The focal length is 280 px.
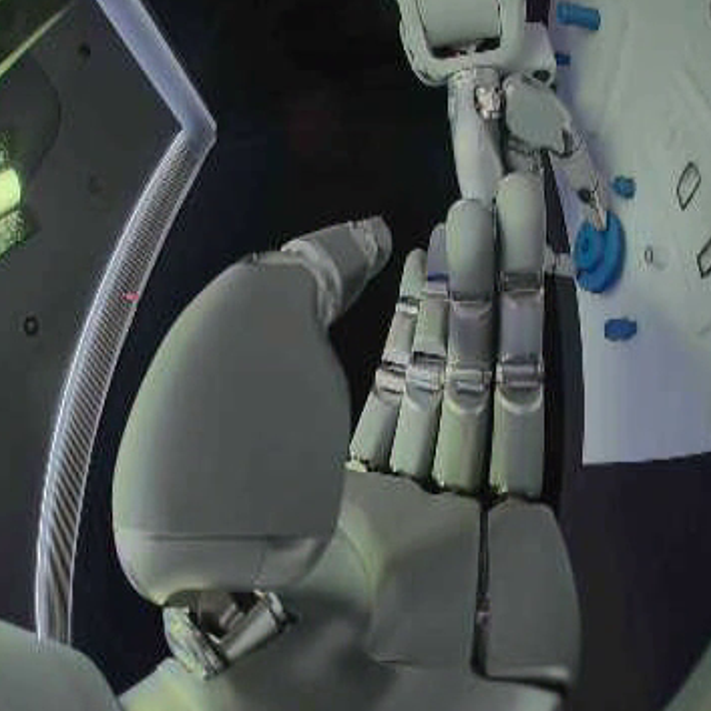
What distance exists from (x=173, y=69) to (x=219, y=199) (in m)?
0.741

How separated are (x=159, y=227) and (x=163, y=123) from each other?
468 mm

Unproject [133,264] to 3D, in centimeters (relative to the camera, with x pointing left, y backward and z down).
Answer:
(107.5, -100.8, -32.4)

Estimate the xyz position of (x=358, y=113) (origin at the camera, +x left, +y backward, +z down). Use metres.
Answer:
(-0.023, -0.931, -0.790)

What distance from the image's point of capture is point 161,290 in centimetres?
105.3

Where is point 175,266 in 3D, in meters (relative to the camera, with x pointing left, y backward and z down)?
(0.836, -1.061, -0.315)

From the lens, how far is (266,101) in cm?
114.5

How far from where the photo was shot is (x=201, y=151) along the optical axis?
1.206 m

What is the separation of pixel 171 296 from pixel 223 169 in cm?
58.1

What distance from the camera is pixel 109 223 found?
2.861ft

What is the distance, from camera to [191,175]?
46.66 inches

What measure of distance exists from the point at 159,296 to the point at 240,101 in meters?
0.970

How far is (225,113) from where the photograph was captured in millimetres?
1214

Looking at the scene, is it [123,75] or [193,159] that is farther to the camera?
[193,159]

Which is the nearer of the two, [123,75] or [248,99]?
[123,75]

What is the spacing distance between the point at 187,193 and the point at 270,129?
0.542 metres

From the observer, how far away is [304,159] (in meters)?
0.967

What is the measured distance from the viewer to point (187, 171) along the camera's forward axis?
3.806 feet

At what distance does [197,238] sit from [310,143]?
616 mm

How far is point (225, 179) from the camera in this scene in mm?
1103
